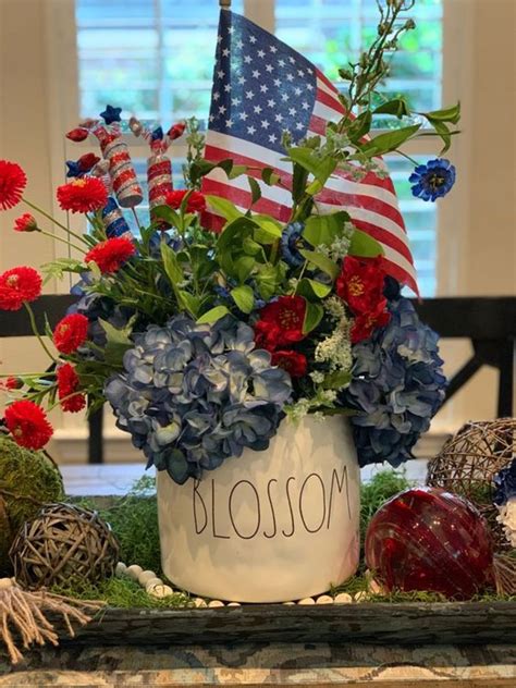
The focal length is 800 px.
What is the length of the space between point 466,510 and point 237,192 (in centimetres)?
39

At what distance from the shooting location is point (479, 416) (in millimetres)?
2799

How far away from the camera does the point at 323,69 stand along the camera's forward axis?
266 centimetres

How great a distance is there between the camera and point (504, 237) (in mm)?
2660

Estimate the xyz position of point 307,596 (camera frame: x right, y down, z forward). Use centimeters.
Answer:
(5, 25, 81)

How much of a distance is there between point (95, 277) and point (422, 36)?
2.20 meters

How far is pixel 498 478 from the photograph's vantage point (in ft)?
2.79

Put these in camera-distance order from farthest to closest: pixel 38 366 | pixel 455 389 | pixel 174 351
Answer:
pixel 455 389, pixel 38 366, pixel 174 351

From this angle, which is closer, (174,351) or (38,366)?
(174,351)

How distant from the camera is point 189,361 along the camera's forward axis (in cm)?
73

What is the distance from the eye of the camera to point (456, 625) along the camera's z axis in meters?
0.74

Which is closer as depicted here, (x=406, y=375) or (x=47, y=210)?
(x=406, y=375)

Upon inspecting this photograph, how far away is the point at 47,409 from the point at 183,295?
212 millimetres

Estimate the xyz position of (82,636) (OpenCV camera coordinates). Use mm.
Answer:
(-165, 274, 753)

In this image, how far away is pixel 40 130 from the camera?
8.32 ft

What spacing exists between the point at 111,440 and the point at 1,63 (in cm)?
127

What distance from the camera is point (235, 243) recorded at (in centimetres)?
75

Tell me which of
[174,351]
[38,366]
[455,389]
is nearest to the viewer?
[174,351]

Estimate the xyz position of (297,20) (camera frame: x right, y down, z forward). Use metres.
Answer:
(0.13, -1.05, 2.61)

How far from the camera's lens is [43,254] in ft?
8.12

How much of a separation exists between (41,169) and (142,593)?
1.99 meters

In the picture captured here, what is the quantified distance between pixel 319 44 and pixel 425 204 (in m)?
0.63

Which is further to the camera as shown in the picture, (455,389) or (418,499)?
(455,389)
